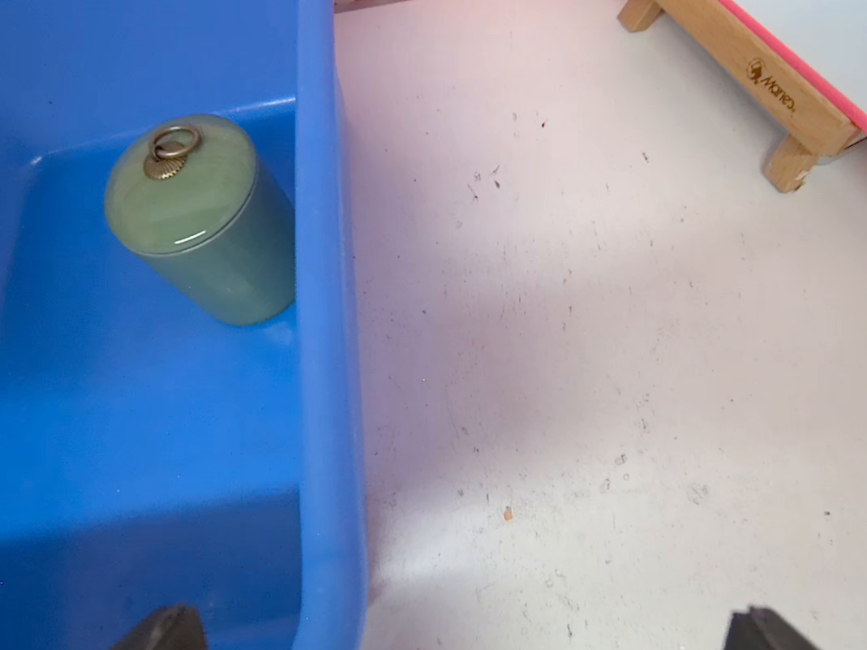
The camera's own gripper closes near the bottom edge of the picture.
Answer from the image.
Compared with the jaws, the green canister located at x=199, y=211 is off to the left.
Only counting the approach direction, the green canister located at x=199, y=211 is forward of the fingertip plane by 19.9 cm.
